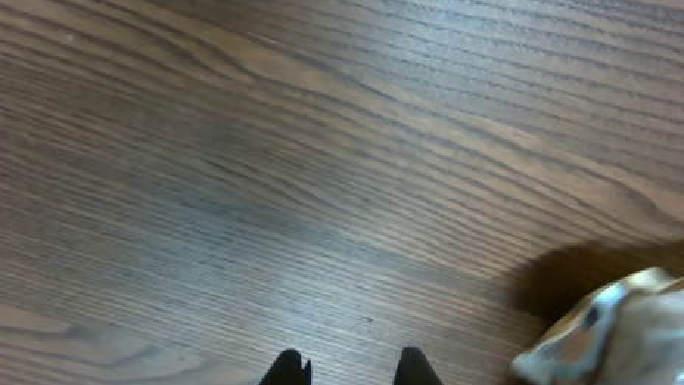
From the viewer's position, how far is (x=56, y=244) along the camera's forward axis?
22.5 cm

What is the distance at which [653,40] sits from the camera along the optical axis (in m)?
0.20

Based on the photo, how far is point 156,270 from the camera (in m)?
0.23

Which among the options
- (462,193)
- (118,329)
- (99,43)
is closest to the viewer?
(99,43)

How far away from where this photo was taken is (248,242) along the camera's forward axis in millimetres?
227

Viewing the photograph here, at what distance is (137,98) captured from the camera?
20.2 centimetres

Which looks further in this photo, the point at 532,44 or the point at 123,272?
the point at 123,272

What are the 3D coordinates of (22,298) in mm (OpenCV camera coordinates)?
(-159, 53, 235)

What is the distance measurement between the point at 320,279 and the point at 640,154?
15.9 centimetres

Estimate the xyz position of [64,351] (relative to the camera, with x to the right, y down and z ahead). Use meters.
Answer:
(-0.145, 0.083, 0.247)

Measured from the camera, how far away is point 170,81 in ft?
0.66

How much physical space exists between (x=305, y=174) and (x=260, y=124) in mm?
30

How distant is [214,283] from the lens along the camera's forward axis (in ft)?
0.77

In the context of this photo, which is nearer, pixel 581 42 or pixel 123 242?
pixel 581 42

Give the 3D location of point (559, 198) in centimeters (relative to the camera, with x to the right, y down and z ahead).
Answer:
(10.1, 0.3, 22.2)

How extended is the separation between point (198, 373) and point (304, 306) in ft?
0.24

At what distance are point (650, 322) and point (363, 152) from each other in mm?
160

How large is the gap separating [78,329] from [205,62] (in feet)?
0.50

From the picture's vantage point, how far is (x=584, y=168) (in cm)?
21.7

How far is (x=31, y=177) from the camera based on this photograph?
0.21m

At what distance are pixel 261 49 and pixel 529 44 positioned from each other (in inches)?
4.33

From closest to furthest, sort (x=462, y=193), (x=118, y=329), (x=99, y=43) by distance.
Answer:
1. (x=99, y=43)
2. (x=462, y=193)
3. (x=118, y=329)

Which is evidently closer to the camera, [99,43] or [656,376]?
[99,43]
